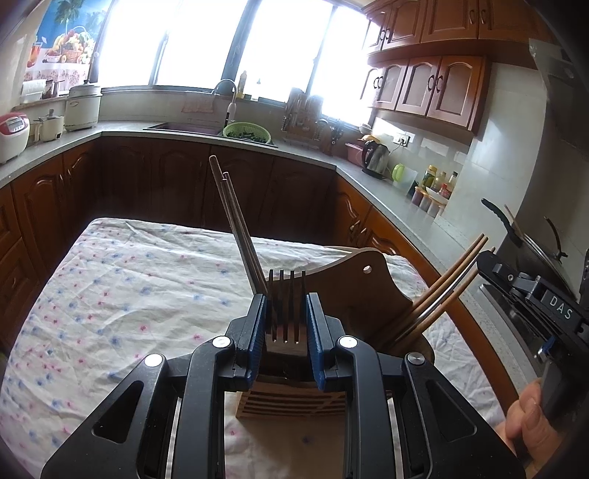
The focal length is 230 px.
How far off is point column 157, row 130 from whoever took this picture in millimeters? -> 1032 millimeters
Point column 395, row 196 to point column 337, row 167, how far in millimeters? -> 378 millimeters
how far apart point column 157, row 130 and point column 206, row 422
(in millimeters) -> 1382 millimeters
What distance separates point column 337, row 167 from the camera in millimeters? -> 1220 millimeters
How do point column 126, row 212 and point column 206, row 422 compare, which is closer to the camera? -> point column 206, row 422
